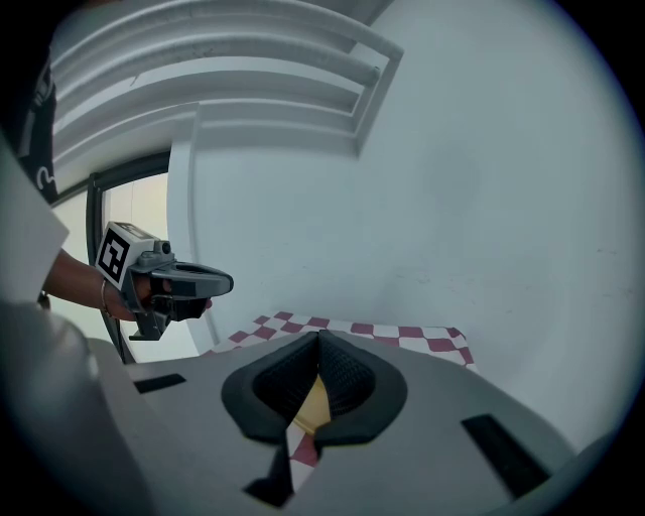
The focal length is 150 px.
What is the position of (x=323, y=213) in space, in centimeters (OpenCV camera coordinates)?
(0.6, -22.9, 82.2)

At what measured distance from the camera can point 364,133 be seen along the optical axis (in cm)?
77.2

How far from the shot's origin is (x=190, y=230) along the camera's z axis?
0.562 m

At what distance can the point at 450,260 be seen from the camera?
47.2cm

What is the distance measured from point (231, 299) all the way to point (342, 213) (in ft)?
2.501

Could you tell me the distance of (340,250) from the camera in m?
0.884

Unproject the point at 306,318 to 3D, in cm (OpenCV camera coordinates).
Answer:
(-6.7, 28.4, 64.0)

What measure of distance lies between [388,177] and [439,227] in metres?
0.364

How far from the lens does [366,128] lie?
74.8 centimetres

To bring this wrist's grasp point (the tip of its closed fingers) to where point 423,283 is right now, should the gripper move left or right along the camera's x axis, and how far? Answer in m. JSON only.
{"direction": "right", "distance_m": 0.457}

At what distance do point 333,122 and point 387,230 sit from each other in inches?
30.37

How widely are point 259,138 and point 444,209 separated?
0.919m

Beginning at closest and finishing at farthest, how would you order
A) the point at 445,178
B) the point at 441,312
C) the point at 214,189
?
the point at 445,178 < the point at 441,312 < the point at 214,189

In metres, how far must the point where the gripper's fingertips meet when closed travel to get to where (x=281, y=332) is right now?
0.528

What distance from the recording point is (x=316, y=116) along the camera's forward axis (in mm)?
751

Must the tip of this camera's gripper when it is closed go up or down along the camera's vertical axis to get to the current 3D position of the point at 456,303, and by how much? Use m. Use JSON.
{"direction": "down", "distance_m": 0.135}

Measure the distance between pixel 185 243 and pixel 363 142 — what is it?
1.106 meters

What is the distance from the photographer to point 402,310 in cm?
71.2

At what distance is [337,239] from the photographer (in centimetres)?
87.0

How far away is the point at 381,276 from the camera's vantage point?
842 mm

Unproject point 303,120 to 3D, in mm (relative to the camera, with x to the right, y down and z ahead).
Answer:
(-107, -794, 725)

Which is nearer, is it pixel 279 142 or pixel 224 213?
pixel 224 213

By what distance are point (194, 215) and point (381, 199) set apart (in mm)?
942

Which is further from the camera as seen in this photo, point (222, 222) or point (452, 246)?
point (222, 222)

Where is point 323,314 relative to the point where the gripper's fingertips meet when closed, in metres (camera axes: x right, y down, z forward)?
(0.013, 0.309, 0.770)

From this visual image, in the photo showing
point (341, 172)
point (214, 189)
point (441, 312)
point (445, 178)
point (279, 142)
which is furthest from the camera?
point (341, 172)

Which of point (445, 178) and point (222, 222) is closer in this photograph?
point (445, 178)
